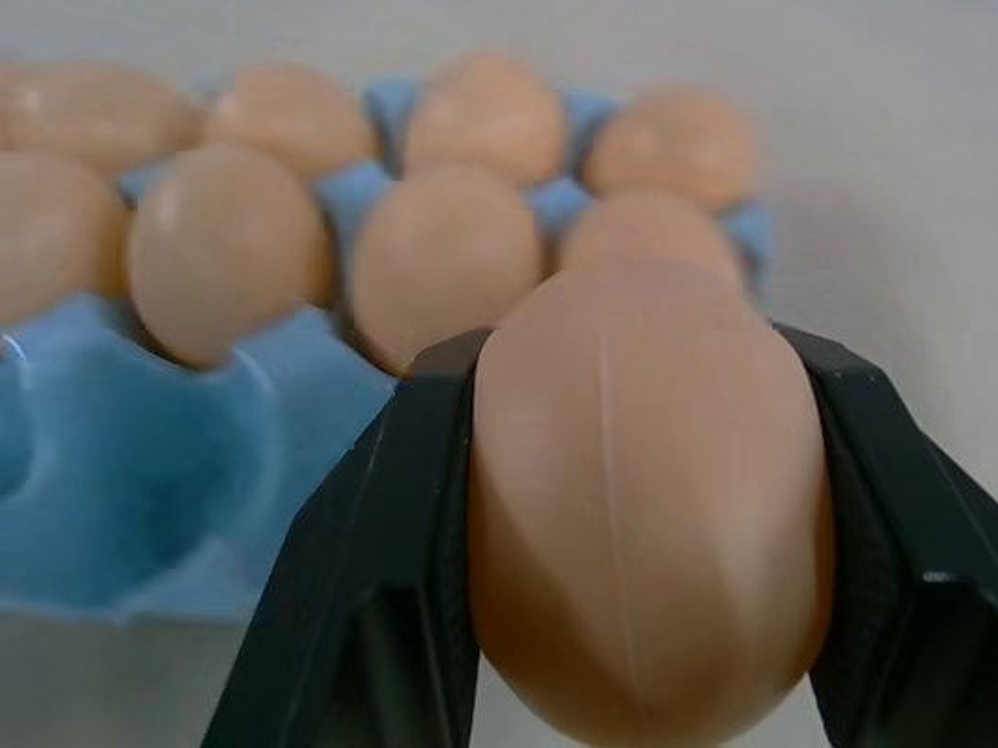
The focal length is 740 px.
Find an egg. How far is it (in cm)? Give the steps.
Pixel: (640, 489)
Endpoints: (469, 506), (831, 506)
Span in the image = 831 - 469 = 362 px
Physical span: about 3.3 cm
Depth = focal length * physical span / span in the image = 740 * 3.3 / 362 = 6.7 cm
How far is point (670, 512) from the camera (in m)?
0.06
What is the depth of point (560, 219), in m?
0.14
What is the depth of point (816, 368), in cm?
7.5
